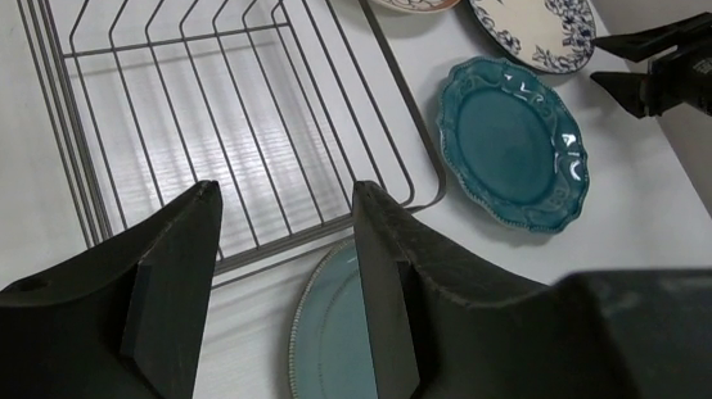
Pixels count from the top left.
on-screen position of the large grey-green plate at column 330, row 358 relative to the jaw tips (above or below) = Below
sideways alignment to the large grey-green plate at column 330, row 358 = Right: 0.027 m
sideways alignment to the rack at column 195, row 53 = Left: 0.092 m
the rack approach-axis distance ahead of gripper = 0.265 m
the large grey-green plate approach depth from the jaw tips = 0.029 m
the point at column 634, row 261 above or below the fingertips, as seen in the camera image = Below
